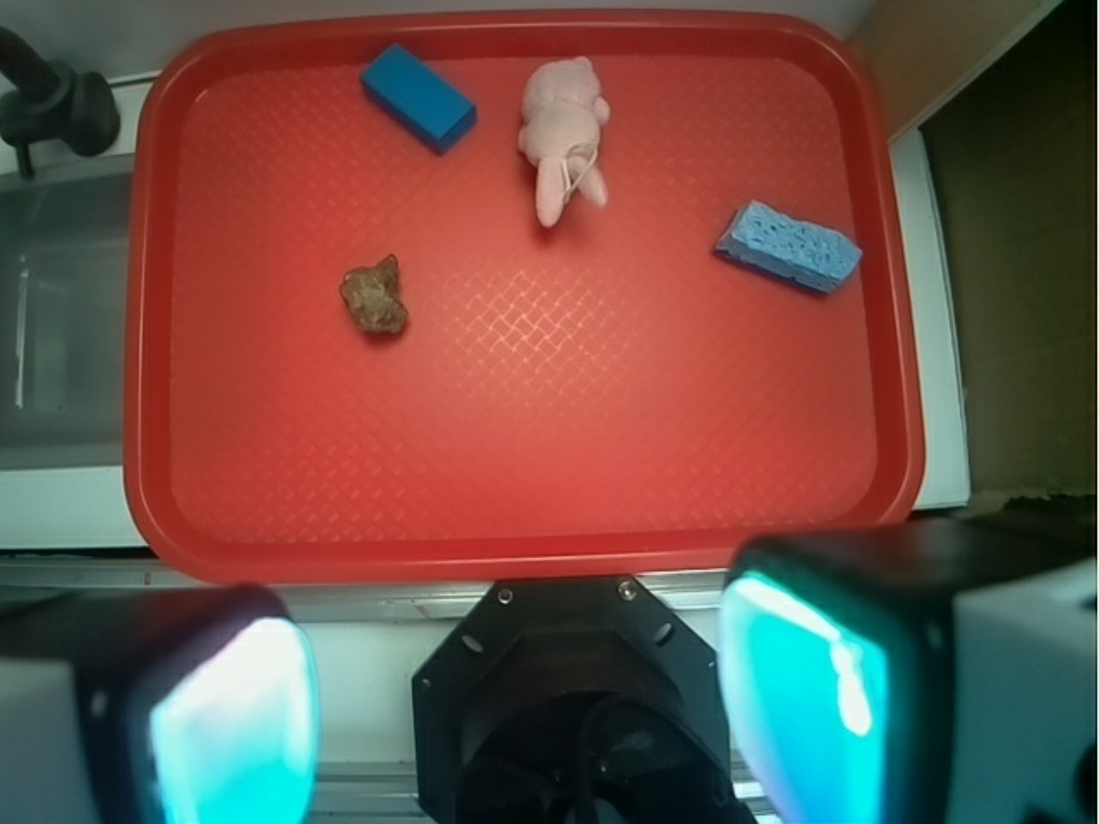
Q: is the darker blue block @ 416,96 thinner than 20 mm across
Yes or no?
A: No
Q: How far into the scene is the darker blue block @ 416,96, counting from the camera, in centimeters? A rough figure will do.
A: About 30 cm
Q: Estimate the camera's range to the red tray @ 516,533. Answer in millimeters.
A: About 299 mm
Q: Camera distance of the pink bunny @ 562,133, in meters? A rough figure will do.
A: About 0.29 m
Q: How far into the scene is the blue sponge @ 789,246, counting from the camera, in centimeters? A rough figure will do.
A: About 29 cm
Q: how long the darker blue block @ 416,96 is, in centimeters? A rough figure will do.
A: About 7 cm
